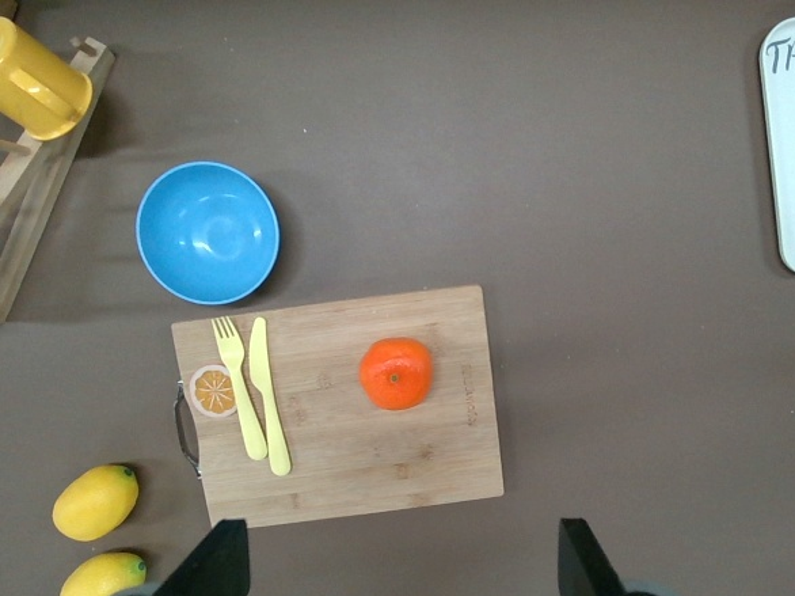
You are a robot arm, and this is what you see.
Is the orange at pixel <396, 365> beyond where the jaws end up after a 240 mm advance along their pointing direction?
Yep
Does reaching the orange at pixel <396, 365> mean moving the hand left or right? Tell me briefly.
Left, no doubt.
Measure the gap from the fingertips to the cutting board at pixel <366, 458>. [millimeters] Tell me briefly.
About 426 mm.
